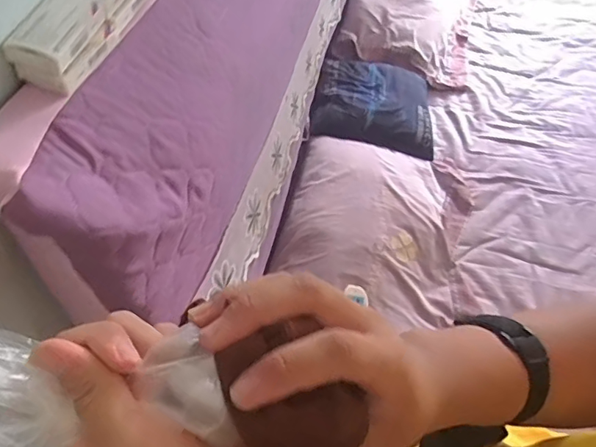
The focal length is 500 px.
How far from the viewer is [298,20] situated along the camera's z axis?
43.26 inches

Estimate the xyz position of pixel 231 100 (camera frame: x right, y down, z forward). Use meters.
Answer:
(-0.100, -0.185, 0.743)

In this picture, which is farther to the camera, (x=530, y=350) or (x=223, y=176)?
(x=223, y=176)

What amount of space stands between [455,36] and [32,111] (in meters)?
1.63

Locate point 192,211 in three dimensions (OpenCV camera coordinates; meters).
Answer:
(-0.138, -0.016, 0.643)

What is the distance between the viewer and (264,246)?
982 mm

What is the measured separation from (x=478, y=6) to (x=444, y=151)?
778 mm

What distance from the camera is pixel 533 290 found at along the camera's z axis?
3.893ft

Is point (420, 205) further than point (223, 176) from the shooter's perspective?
Yes

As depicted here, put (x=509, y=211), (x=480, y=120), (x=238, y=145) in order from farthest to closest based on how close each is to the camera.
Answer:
1. (x=480, y=120)
2. (x=509, y=211)
3. (x=238, y=145)

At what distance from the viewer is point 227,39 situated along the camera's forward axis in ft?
2.36

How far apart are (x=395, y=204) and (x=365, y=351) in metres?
1.00

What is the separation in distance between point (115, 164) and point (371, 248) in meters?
0.70

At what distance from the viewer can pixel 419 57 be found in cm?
161.3

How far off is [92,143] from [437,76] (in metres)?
1.36

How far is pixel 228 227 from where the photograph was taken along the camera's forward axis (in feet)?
2.62

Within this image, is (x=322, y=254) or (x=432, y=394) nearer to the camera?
(x=432, y=394)

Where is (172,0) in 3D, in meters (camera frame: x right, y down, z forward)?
(-0.163, -0.289, 0.635)

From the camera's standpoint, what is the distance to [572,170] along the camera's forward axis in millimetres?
1441

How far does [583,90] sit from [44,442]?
1.87m

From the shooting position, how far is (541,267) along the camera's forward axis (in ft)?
4.05

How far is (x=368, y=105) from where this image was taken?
55.59 inches

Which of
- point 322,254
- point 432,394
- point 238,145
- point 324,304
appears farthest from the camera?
point 322,254
